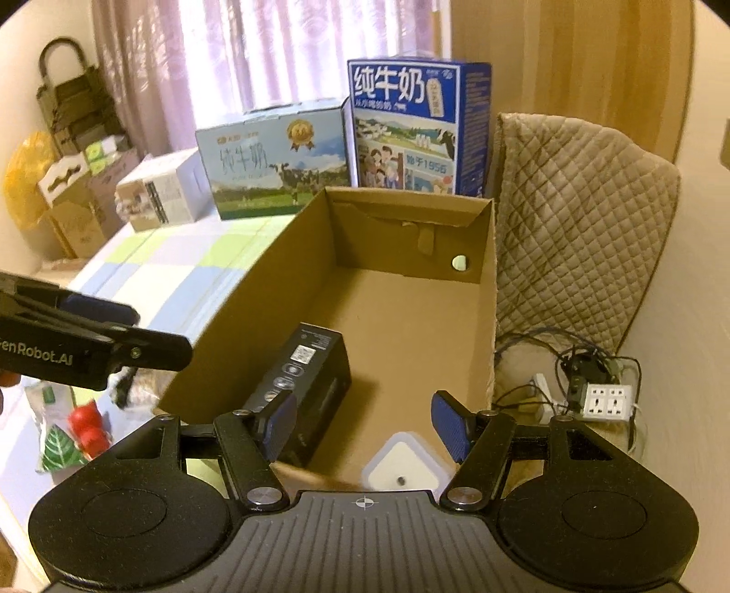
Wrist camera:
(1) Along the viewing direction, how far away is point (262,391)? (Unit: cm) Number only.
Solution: 26.3
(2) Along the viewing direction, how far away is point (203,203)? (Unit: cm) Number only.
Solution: 68.2
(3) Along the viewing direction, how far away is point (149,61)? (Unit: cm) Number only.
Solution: 112.3
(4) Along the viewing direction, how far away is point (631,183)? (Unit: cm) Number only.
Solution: 46.4
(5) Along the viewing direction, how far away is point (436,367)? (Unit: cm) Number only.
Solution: 36.3
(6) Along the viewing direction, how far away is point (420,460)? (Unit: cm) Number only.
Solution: 23.8
